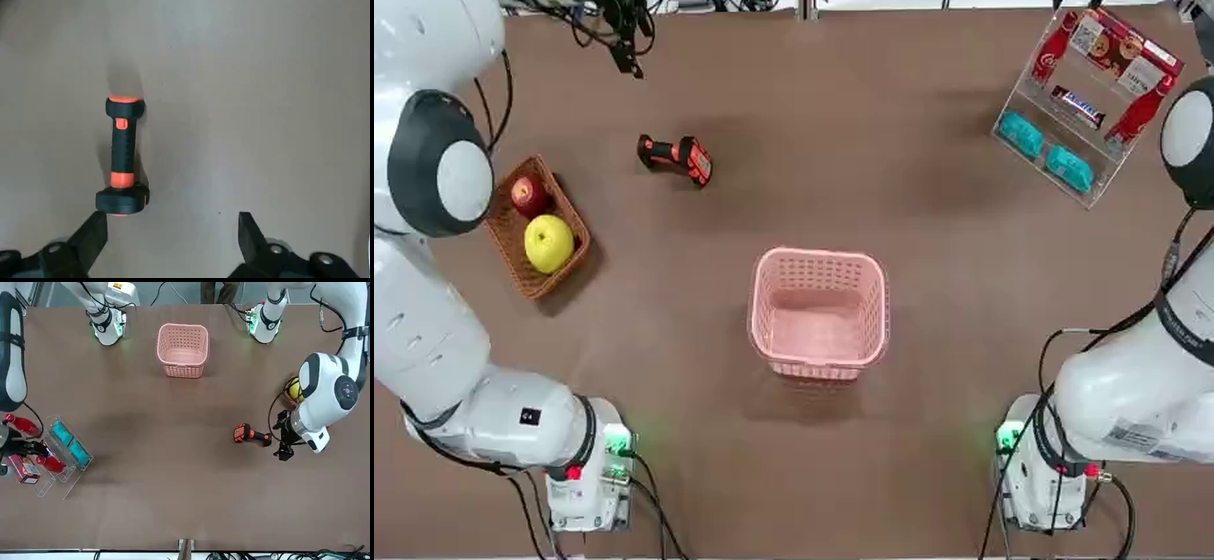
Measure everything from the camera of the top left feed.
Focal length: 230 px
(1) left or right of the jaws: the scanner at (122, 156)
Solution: left
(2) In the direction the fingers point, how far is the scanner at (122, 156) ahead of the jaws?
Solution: approx. 15.5 cm
